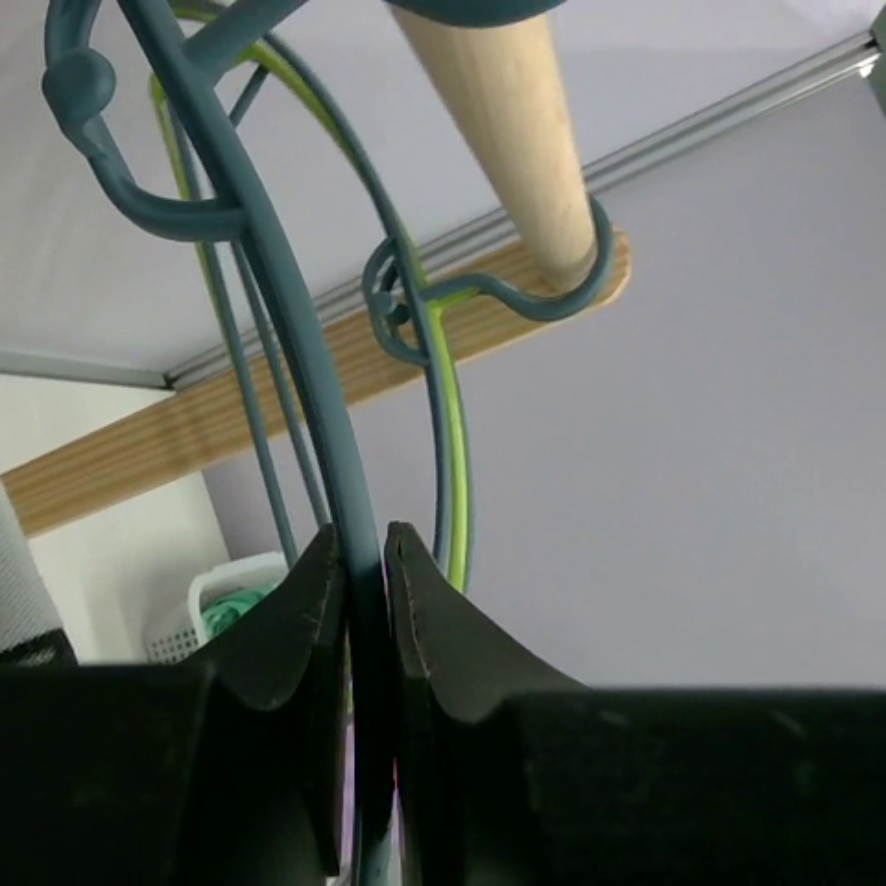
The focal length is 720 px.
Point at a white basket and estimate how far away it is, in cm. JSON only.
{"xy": [172, 635], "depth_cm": 75.3}
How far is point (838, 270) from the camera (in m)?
0.793
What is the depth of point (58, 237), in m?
0.604
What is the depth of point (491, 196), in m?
0.863
